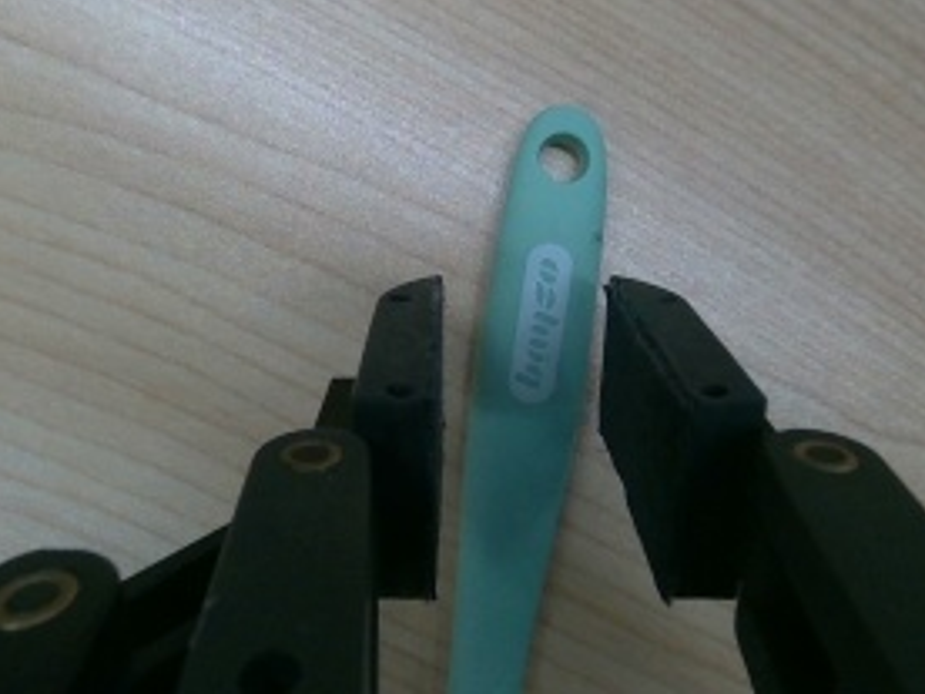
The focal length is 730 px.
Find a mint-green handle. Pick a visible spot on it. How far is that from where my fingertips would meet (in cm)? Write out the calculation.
Where the fingertips would meet: at (522, 333), depth ≈ 11.2 cm
Mint-green handle: at (531, 350), depth ≈ 9.6 cm
Forward = object depth - fingertip depth = 9.6 - 11.2 = -1.6 cm
Right of the fingertips ≈ 0.0 cm
Down from the fingertips ≈ 0.1 cm
Total distance = √(forward² + right² + down²) = √((-1.6)² + 0.0² + 0.1²) = 1.6 cm
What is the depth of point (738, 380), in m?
0.074
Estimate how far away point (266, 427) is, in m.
0.119
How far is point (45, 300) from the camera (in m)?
0.118
